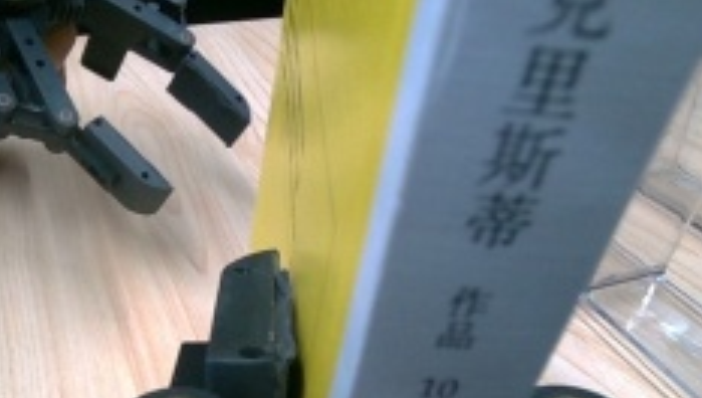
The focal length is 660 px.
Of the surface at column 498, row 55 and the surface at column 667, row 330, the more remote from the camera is the surface at column 667, row 330.
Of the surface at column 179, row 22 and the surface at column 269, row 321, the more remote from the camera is the surface at column 179, row 22.
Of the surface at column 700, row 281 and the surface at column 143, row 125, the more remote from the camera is the surface at column 143, row 125.
